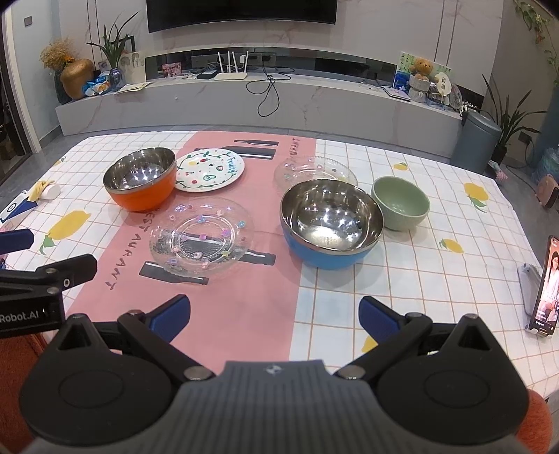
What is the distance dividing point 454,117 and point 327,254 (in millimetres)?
1588

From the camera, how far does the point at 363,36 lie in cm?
118.9

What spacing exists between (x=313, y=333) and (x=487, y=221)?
442mm

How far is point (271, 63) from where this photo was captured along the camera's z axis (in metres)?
1.41

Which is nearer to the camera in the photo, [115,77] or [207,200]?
[207,200]

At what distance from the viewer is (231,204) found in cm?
40.7

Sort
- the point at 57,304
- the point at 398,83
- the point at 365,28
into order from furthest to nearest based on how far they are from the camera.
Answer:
the point at 398,83 > the point at 365,28 > the point at 57,304

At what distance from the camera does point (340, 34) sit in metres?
1.21

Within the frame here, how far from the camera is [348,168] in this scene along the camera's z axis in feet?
1.58

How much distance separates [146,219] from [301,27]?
1538mm

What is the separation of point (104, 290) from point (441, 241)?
0.51 metres

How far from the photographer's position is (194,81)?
1355 mm

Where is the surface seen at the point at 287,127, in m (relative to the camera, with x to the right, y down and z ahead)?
(0.073, -0.650, 1.488)

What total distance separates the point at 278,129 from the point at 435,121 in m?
0.98

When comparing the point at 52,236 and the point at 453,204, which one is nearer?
the point at 52,236

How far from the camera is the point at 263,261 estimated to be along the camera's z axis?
335mm

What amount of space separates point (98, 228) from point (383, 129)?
1525 millimetres

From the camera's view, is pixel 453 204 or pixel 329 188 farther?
pixel 453 204

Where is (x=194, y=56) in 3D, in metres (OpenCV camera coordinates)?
(-0.549, -1.216, 1.410)

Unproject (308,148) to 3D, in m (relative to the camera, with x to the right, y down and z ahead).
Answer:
(0.070, -0.186, 0.539)

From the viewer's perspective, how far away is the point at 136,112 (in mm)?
1494

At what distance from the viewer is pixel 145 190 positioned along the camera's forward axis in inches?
13.33

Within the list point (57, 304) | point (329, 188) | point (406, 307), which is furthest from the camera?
point (329, 188)
